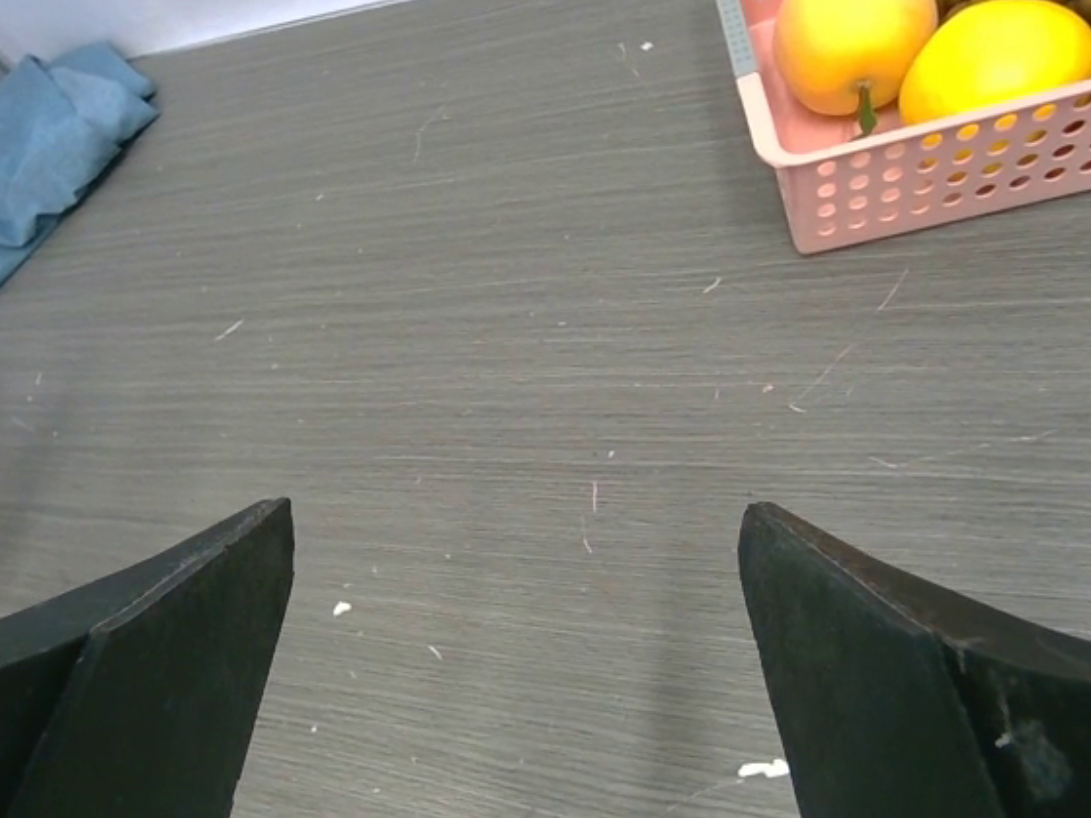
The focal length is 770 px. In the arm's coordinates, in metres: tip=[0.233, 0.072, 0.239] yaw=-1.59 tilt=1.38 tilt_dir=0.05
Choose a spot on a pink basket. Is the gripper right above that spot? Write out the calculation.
Pink basket: pixel (1084, 137)
Where the gripper would land: (697, 695)
Gap right in the picture ≈ 0.206 m
Gap up in the picture ≈ 0.221 m
Picture right, in the arm's axes = (cos(yaw), sin(yaw)) = (cos(-1.59), sin(-1.59)) = (-0.019, -1.000)
Picture up, in the arm's axes = (-sin(yaw), cos(yaw)) = (1.000, -0.019)
Move = gap right × picture right + gap up × picture up = 0.206 × (-0.019, -1.000) + 0.221 × (1.000, -0.019) = (0.217, -0.210) m
New position = tip + move = (0.233, 0.072) + (0.217, -0.210) = (0.450, -0.138) m
Distance to move = √(0.217² + (-0.210)²) = 0.302 m
Lined up (within 0.02 m)? 0.302 ≥ 0.02, so no
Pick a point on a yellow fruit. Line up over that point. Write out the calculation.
Yellow fruit: pixel (1013, 45)
Where the gripper would land: (697, 695)
Gap right in the picture ≈ 0.182 m
Gap up in the picture ≈ 0.258 m
Picture right, in the arm's axes = (cos(yaw), sin(yaw)) = (cos(-1.59), sin(-1.59)) = (-0.019, -1.000)
Picture up, in the arm's axes = (-sin(yaw), cos(yaw)) = (1.000, -0.019)
Move = gap right × picture right + gap up × picture up = 0.182 × (-0.019, -1.000) + 0.258 × (1.000, -0.019) = (0.255, -0.187) m
New position = tip + move = (0.233, 0.072) + (0.255, -0.187) = (0.488, -0.115) m
Distance to move = √(0.255² + (-0.187)²) = 0.316 m
Lined up to begin with (within 0.02 m)? 0.316 ≥ 0.02, so no
